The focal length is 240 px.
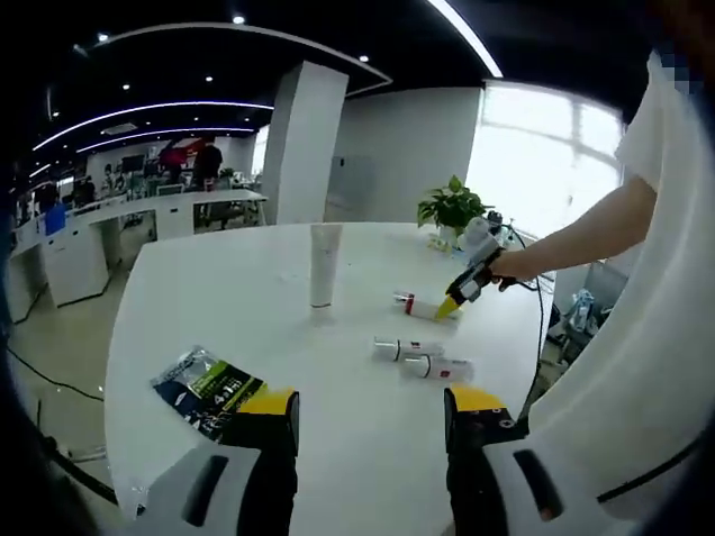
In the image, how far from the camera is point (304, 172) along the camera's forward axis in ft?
8.717

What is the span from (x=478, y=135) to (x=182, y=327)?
9.684ft

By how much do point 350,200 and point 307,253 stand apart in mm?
2952

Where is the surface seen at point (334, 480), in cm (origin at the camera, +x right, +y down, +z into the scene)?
(-2.8, 21.8, 17.2)

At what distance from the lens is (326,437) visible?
223 millimetres

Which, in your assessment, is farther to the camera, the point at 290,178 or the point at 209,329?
the point at 290,178

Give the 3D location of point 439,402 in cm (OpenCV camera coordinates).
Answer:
(11.7, 19.5, 29.0)

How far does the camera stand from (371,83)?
9.103 ft

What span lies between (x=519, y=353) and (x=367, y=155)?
3.395 m

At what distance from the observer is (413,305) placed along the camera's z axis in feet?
1.668

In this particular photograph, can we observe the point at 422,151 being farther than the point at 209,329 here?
Yes

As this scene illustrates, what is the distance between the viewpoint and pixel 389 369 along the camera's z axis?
35.0 centimetres

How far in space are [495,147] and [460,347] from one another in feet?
8.374

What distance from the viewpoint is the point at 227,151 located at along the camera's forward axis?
5.123 meters

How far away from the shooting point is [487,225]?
0.381 metres

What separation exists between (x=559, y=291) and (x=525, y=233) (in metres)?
0.688

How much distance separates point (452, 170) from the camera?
7.964 feet

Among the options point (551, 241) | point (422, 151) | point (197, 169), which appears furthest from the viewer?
point (197, 169)

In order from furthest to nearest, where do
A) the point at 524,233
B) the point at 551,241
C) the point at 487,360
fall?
1. the point at 524,233
2. the point at 487,360
3. the point at 551,241

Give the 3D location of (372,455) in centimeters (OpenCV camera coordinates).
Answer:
(1.5, 21.1, 20.7)

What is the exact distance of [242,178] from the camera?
4611 mm

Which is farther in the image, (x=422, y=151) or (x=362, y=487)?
(x=422, y=151)

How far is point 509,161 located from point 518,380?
8.172 ft
